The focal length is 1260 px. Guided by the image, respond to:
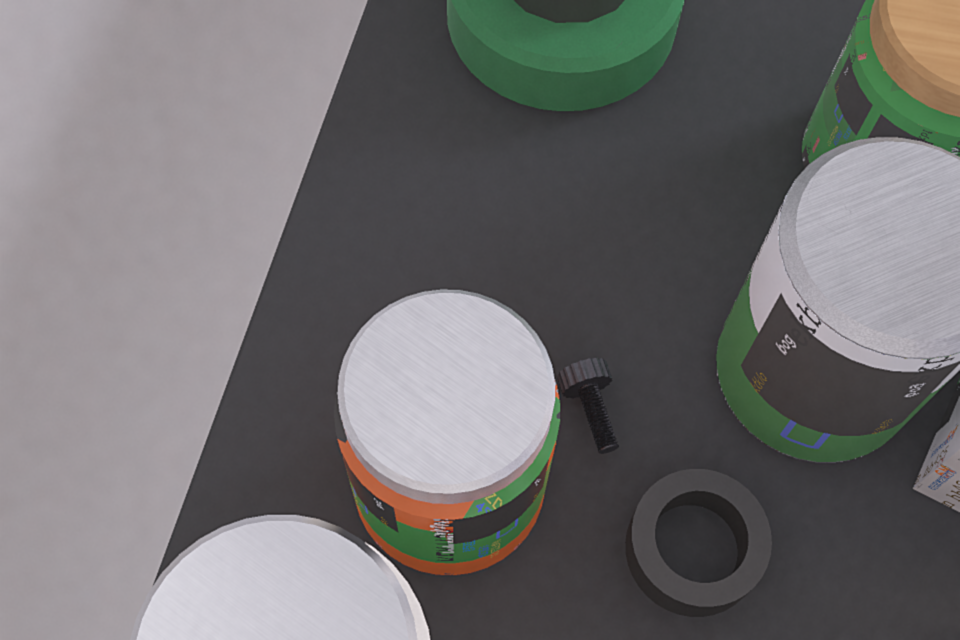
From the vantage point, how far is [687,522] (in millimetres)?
451

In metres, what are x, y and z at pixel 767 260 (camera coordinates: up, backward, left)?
(0.019, -0.393, -0.089)

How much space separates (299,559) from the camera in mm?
294

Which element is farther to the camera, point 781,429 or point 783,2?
point 783,2

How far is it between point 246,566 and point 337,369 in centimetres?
18.3

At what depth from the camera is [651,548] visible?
1.404 feet

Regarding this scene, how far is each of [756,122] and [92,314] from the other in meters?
0.447

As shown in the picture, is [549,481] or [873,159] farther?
[549,481]

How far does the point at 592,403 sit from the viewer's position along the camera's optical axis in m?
0.455

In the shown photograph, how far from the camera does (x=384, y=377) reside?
1.191ft

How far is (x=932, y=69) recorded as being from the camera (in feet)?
1.343

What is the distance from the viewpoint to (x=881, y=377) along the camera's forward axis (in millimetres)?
379

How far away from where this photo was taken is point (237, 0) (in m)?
0.901

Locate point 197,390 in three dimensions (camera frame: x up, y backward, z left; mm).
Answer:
(-58, -1034, 231)

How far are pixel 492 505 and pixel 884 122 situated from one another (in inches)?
7.67

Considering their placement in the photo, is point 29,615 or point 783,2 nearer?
point 783,2

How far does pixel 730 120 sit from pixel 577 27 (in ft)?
0.252
